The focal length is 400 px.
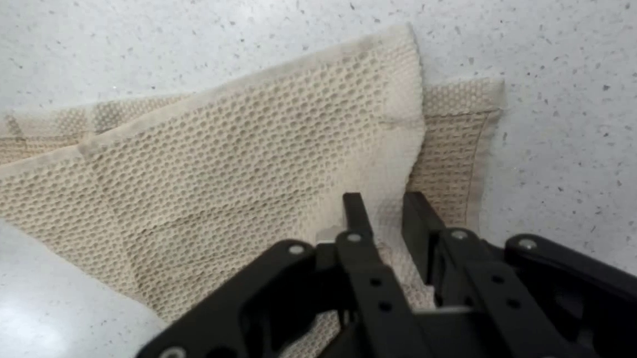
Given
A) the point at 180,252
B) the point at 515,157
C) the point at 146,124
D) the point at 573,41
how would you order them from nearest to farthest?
the point at 573,41 < the point at 515,157 < the point at 146,124 < the point at 180,252

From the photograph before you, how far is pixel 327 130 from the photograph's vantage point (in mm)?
215

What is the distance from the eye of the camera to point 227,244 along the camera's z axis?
254mm

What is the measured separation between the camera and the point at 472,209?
0.222 m

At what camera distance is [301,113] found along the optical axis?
213mm

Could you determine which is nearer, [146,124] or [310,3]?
[310,3]

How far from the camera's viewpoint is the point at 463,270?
10.3 centimetres

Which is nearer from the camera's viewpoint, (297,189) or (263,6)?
(263,6)

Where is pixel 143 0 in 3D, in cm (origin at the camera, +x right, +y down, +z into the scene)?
(-9.2, -9.4, 21.1)

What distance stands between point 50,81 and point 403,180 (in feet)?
0.703

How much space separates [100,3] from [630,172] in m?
0.286

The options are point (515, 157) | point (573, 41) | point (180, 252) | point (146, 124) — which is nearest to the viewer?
point (573, 41)

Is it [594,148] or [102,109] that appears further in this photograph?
[102,109]

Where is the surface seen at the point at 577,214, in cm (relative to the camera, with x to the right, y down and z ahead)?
(13.5, 1.8, 21.4)

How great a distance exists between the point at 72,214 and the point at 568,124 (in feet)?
0.932

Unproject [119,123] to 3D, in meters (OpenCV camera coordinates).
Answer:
(-0.116, -0.032, 0.234)

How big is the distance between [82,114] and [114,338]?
18.0 centimetres

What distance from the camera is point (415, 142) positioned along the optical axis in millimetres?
208

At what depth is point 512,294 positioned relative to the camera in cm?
9.2

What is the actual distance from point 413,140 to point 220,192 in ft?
0.376

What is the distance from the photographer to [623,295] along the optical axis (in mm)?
99

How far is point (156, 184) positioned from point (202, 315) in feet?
0.555

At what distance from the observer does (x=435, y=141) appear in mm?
210
